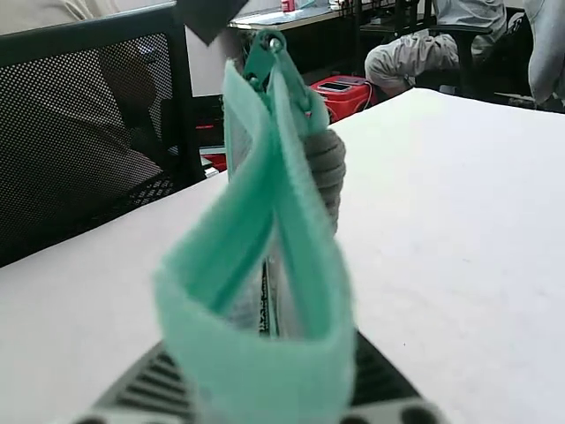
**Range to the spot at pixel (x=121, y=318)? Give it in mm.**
314 mm

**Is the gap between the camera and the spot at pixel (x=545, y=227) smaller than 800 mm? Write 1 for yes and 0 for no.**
1

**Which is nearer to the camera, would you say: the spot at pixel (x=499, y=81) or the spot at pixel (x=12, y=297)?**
The spot at pixel (x=12, y=297)

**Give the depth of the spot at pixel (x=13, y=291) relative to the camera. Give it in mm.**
373 mm

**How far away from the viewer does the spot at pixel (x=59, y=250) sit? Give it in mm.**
415 mm

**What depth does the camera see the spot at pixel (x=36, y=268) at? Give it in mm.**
395 mm

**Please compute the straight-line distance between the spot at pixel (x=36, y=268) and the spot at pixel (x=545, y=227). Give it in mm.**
489 mm

